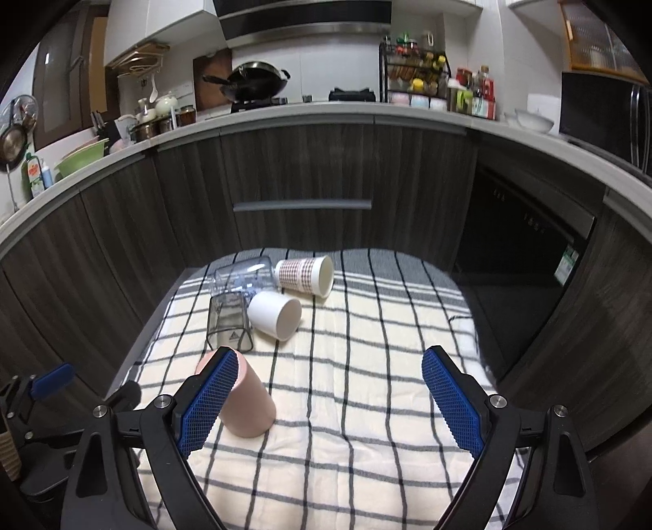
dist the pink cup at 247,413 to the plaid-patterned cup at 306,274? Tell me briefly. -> Roughly 0.253 m in a straight line.
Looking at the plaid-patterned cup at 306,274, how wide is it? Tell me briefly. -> Around 0.060 m, I'd say.
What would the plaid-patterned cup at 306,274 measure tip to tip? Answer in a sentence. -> It's about 0.108 m long.
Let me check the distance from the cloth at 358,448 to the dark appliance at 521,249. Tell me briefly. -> Somewhere around 0.661 m.
